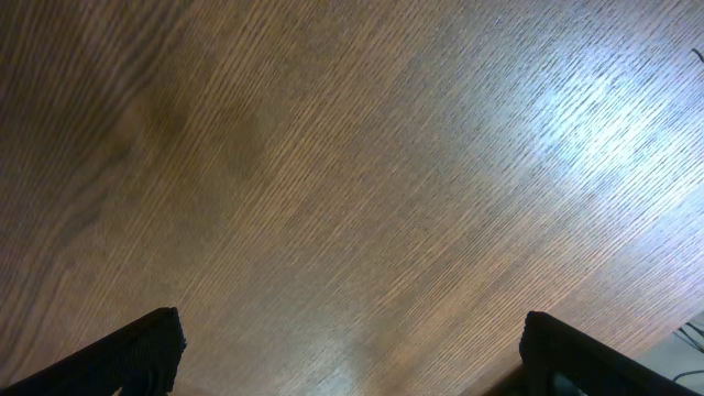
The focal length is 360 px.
1. Tell me how much more distant the spot at (686,365) is than the bare brown wooden table near (330,164).
(A) 12.2cm
(B) 6.8cm
B
2. Answer this for the image: the spot at (314,136) closer to the camera than the spot at (408,353)?
(A) Yes
(B) No
A
3. Depth estimate for the spot at (189,141), please.
(A) 80.5cm
(B) 20.1cm
(C) 40.2cm
(D) 161.1cm
B
